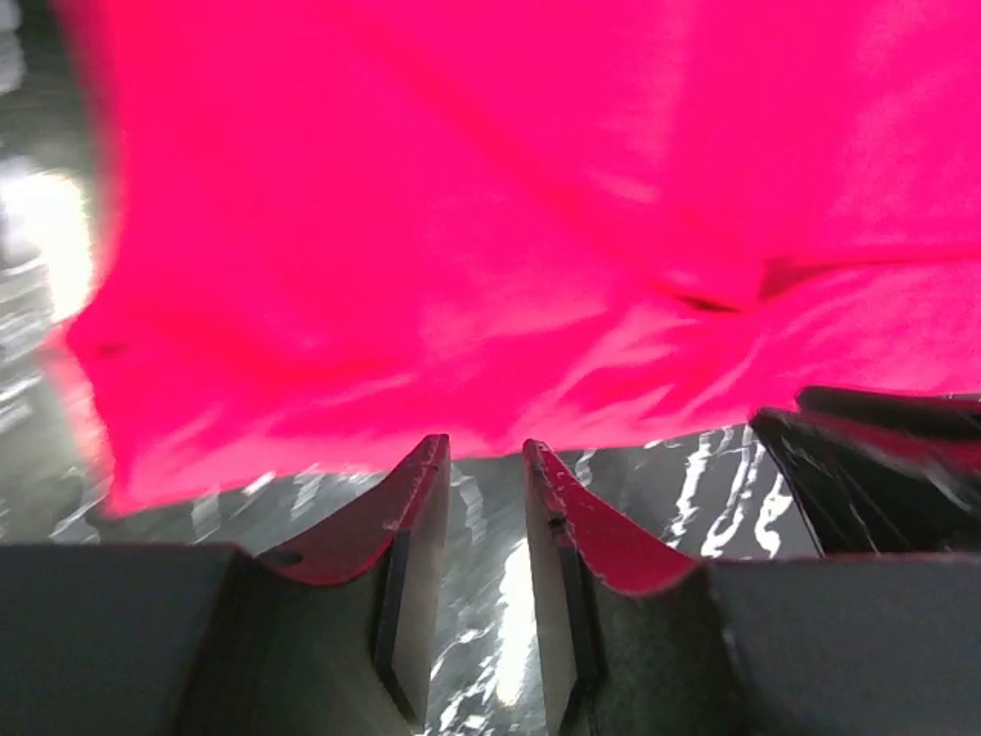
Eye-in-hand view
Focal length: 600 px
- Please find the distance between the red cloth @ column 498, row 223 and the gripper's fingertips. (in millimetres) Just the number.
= 103
